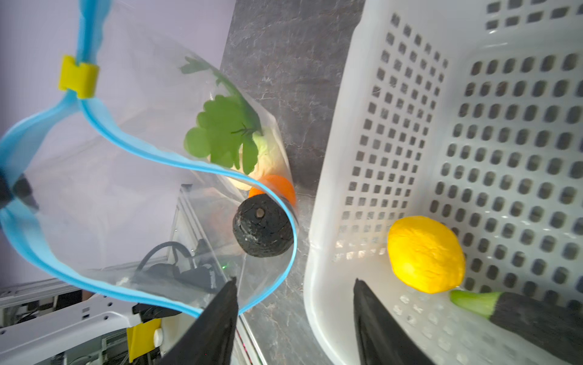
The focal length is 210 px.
Which side should I shove the round yellow toy fruit at (426, 254) from, left or right, so it slides out of the frame across the more distant side edge?
Answer:
right
If this image had been mistakenly mirrored left-to-right, on which side of the round yellow toy fruit at (426, 254) would the food at (262, 226) appear, right or left?
Answer:
right
